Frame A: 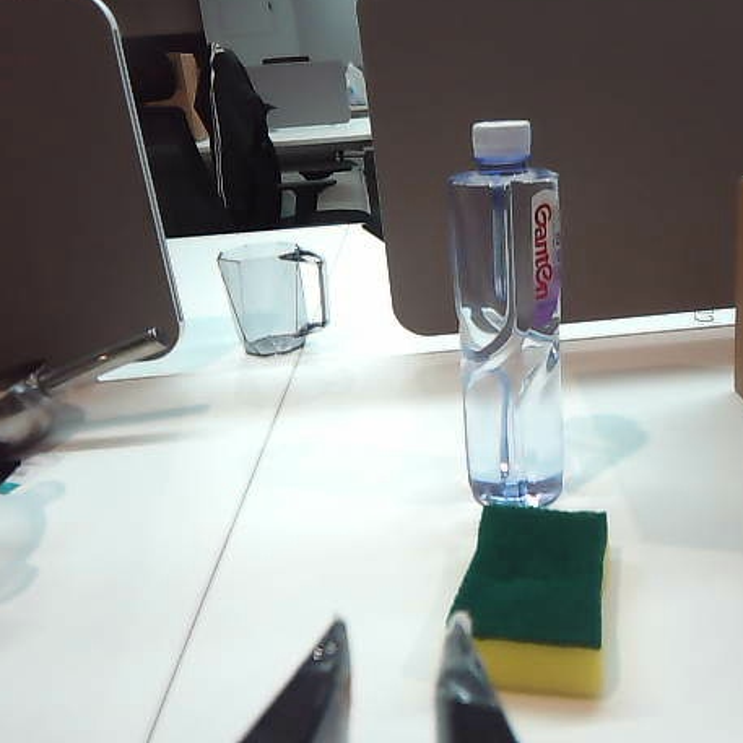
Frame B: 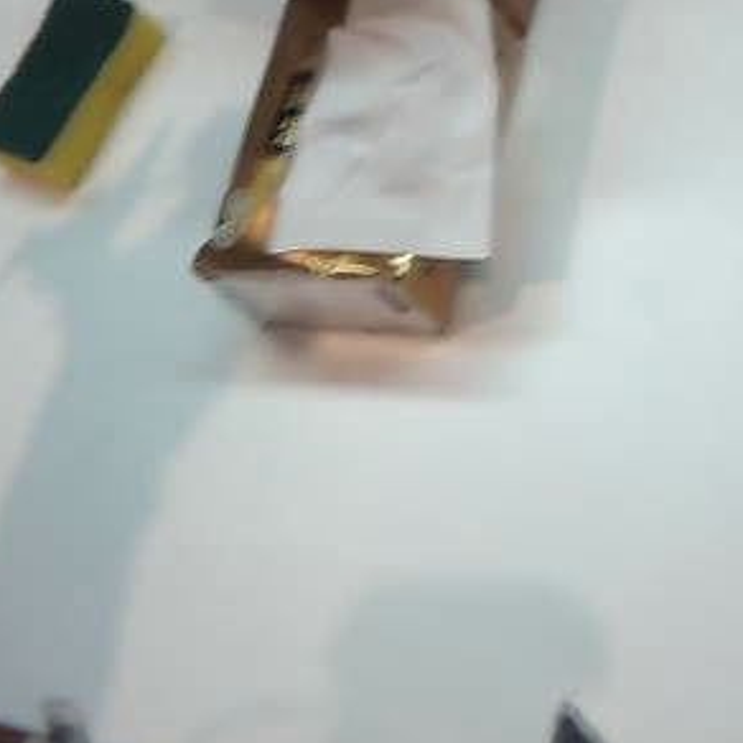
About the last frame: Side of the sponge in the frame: left.
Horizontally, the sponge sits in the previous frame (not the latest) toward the right.
